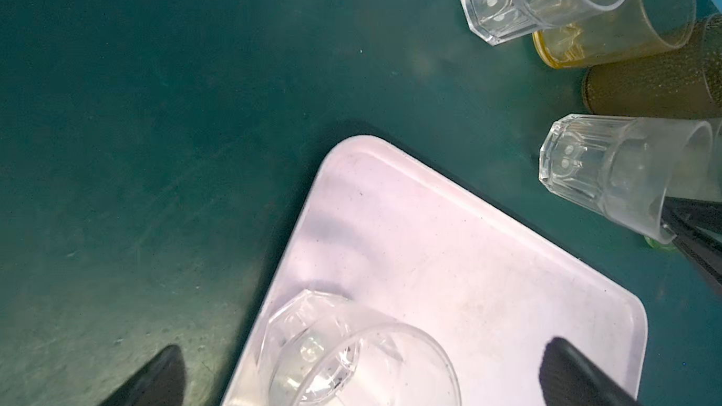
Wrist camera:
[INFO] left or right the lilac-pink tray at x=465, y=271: right
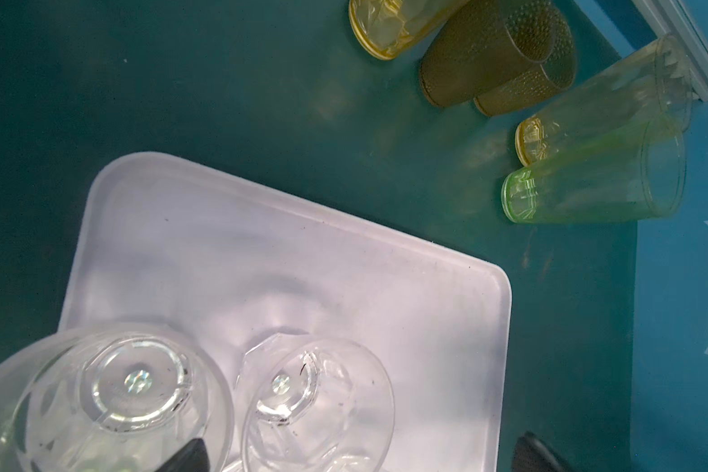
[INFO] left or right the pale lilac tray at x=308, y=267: left
